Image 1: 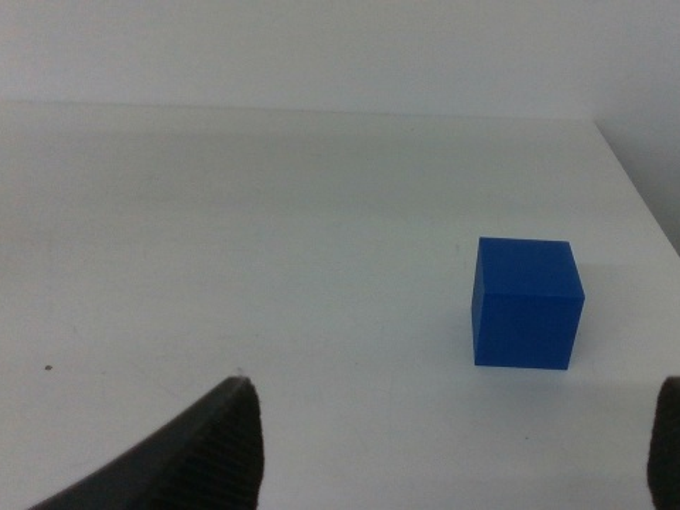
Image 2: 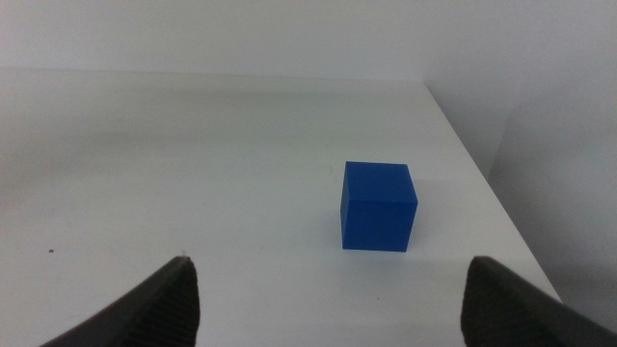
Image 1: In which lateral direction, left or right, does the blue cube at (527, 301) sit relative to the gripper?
right
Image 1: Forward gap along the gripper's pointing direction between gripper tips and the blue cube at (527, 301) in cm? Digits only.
18.0
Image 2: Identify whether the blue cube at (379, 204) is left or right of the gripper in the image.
right
